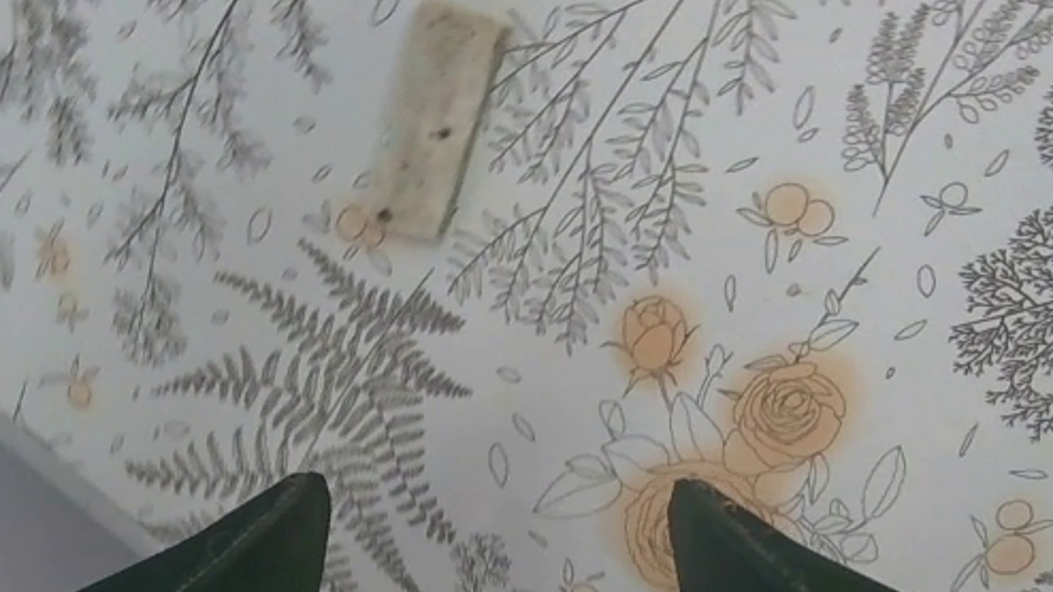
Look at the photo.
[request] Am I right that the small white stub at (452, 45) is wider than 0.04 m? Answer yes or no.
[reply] no
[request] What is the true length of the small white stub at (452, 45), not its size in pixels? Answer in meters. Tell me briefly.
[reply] around 0.056 m
